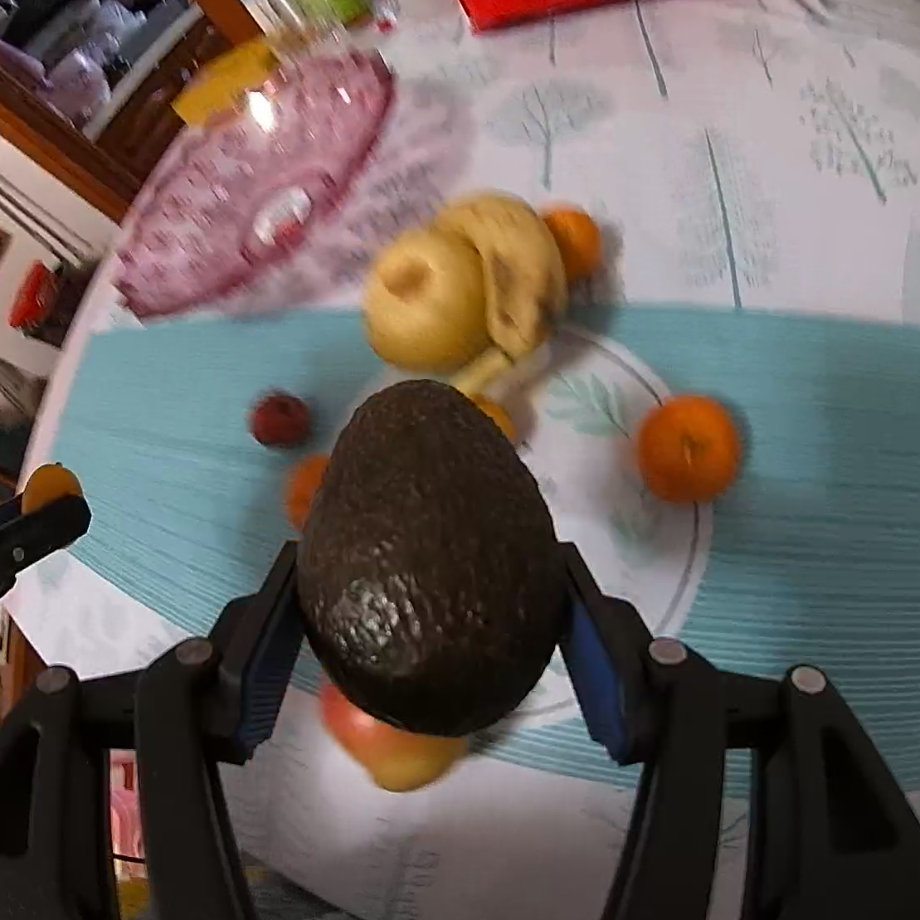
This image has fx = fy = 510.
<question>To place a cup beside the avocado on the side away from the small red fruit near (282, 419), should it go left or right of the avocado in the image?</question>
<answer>right</answer>
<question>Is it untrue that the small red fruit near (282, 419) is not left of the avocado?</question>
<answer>yes</answer>
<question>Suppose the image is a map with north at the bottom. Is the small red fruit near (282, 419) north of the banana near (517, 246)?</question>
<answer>yes</answer>
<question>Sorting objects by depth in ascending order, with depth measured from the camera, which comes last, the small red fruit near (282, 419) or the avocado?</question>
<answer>the small red fruit</answer>
